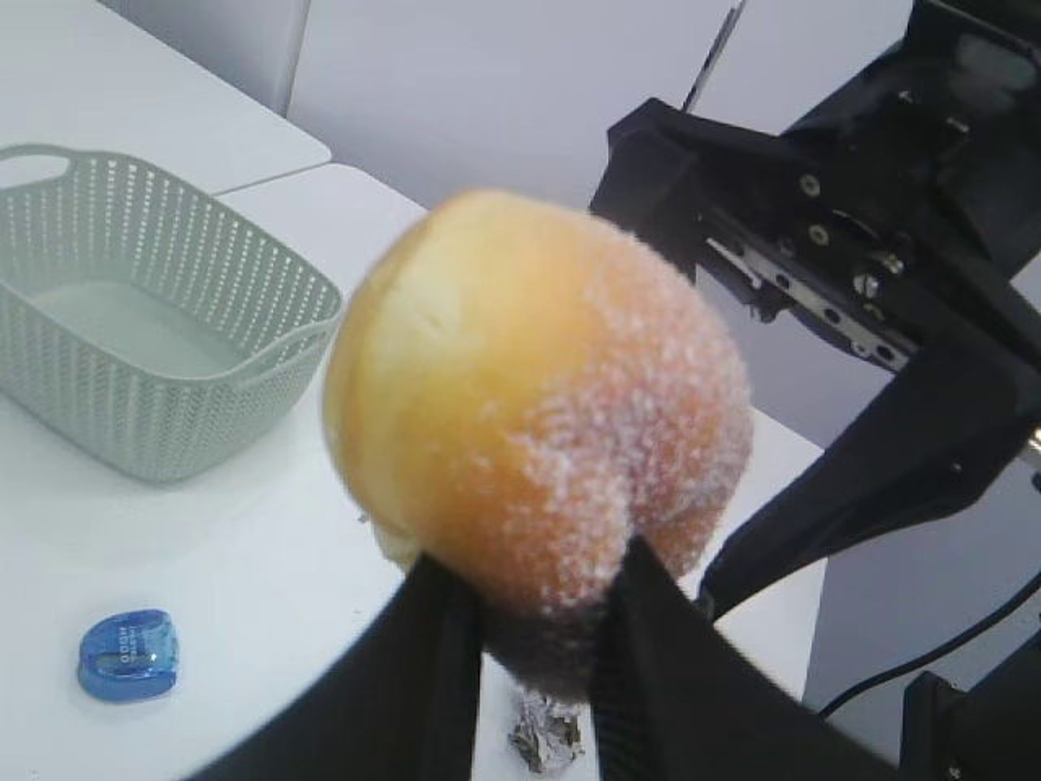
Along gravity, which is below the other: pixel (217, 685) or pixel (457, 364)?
Pixel (217, 685)
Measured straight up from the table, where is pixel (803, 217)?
31.7 centimeters
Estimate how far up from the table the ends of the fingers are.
28.5 centimeters
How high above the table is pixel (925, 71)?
35.7 centimeters
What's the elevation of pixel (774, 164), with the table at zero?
32.5 centimeters
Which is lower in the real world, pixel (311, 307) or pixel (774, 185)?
Pixel (311, 307)
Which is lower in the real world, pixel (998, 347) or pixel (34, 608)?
Pixel (34, 608)
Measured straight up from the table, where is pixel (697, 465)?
31.2 centimeters
